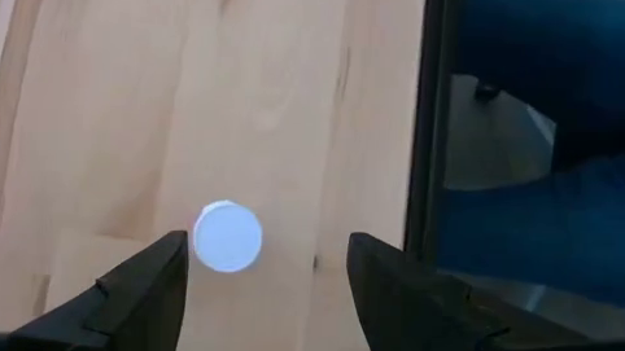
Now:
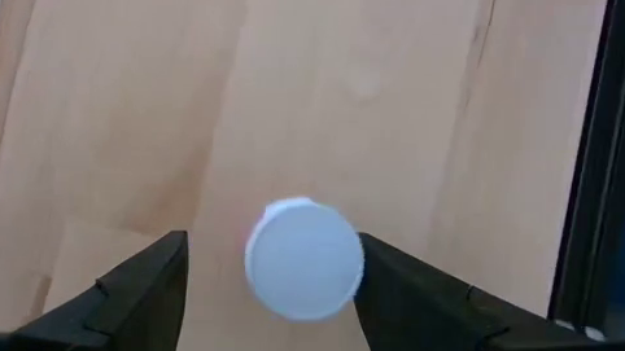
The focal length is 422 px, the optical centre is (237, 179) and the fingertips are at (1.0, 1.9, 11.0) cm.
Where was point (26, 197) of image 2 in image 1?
[28, 218]
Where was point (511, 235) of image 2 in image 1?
[372, 220]
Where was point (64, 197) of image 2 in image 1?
[57, 216]
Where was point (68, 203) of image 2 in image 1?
[60, 220]
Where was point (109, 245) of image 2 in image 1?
[96, 249]
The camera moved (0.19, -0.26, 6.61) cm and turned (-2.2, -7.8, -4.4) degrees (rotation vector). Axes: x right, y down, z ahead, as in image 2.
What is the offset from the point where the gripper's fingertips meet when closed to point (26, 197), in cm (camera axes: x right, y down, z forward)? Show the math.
Same point in image 1: (28, 218)
Lens distortion: small
Without the rotation = (28, 218) rotated by (2.2, 7.8, 4.4) degrees = (94, 187)
Shift in x = 94 − 26 = 68 px
Pixels from centre = 94 − 237 = -143 px
Depth = (focal length × move right − pixels from centre × move ahead) ÷ shift = (422 × 0.19 − (-143) × 6.61) ÷ 68 = (80.18 − (-945.23)) ÷ 68 = 1025.41 ÷ 68 = 15.1 cm
Right of the camera = (x − centre x) × depth ÷ focal length = (26 − 237) × 15.1 ÷ 422 = -7.5 cm
Down from the camera = (y − centre y) × depth ÷ focal length = (197 − 179) × 15.1 ÷ 422 = 0.6 cm
Offset = (right, down, depth) − fingertips = (-7.5, 0.6, 15.1) − (1.0, 1.9, 11.0) = (-8.5, -1.3, 4.1) cm
Is that point where the fingertips would close? no
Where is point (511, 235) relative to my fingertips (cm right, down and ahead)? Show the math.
Same point in image 1: (372, 220)
Lens distortion: small
Without the rotation = (372, 220) rotated by (2.2, 7.8, 4.4) degrees = (435, 219)
Shift in x = 435 − 511 = -76 px
Pixels from centre = 435 − 237 = 198 px
Depth = (focal length × move right − pixels from centre × move ahead) ÷ shift = (422 × 0.19 − 198 × 6.61) ÷ (-76) = (80.18 − 1308.78) ÷ (-76) = -1228.6 ÷ (-76) = 16.2 cm
Right of the camera ≈ 10.7 cm
Down from the camera ≈ 2.2 cm
Offset = (right, down, depth) − fingertips = (10.7, 2.2, 16.2) − (1.0, 1.9, 11.0) = (9.7, 0.3, 5.2) cm
Is that point where the fingertips would close? no
